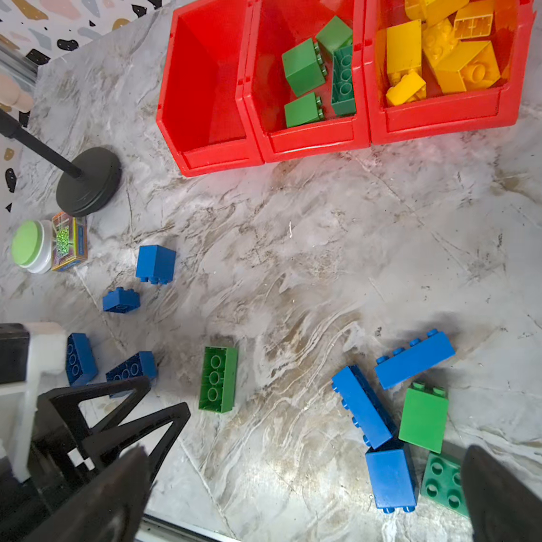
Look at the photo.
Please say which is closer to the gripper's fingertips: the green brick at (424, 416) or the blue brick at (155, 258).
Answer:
green brick
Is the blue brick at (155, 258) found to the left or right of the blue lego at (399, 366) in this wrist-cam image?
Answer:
left
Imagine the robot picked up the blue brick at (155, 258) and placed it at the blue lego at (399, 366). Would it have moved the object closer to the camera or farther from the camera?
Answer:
closer
